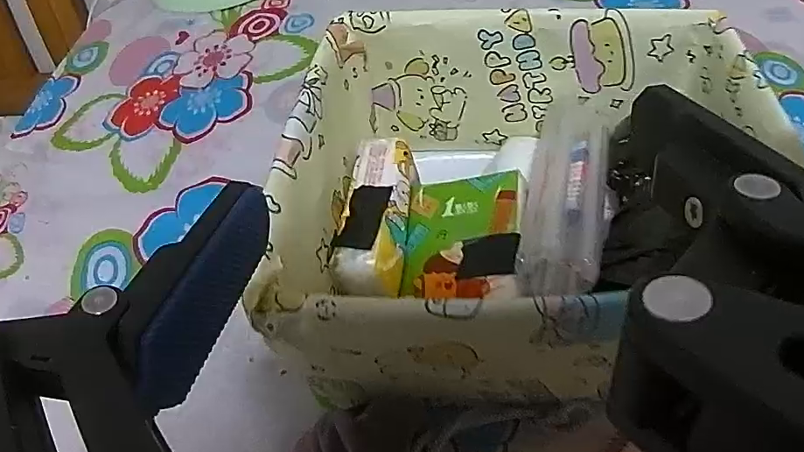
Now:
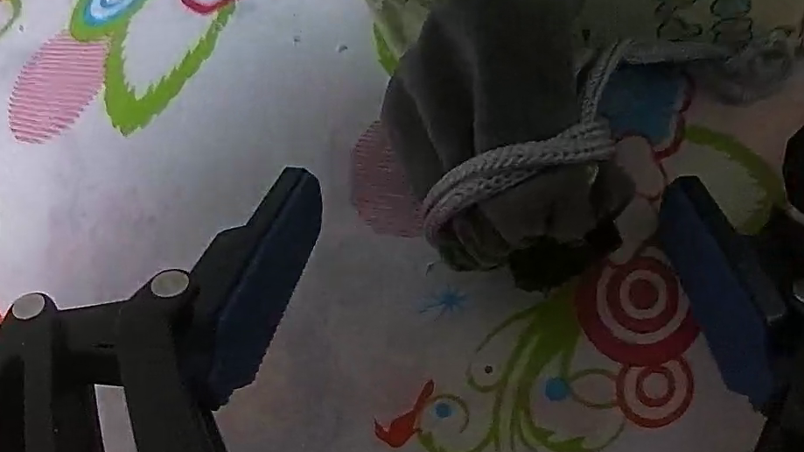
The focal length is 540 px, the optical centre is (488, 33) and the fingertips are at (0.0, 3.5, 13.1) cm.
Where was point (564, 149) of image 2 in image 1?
out of view
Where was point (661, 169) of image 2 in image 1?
out of view
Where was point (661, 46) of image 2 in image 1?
[489, 415]
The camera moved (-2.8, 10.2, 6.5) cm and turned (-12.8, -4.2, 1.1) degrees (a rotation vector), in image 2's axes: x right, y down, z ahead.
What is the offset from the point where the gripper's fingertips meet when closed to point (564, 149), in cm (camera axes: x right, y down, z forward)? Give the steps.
Same point in image 1: out of view, so can't triangulate
Depth ≈ 8.9 cm
Right of the camera = (x − centre x) × depth / focal length = (564 − 488) × 8.9 / 540 = 1.3 cm
Down from the camera = (y − centre y) × depth / focal length = (149 − 33) × 8.9 / 540 = 1.9 cm
Offset = (right, down, depth) − fingertips = (1.3, 1.9, 8.9) − (0.0, 3.5, 13.1) = (1.3, -1.6, -4.2) cm
If I closed now, would that point be between the fingertips? no
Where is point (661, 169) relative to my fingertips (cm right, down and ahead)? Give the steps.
Same point in image 1: out of view, so can't triangulate
Depth ≈ 13.0 cm
Right of the camera ≈ 4.4 cm
Down from the camera ≈ 3.5 cm
Offset = (right, down, depth) − fingertips = (4.4, 3.5, 13.0) − (0.0, 3.5, 13.1) = (4.4, 0.0, -0.1) cm
If I closed now, would that point be between the fingertips? maybe
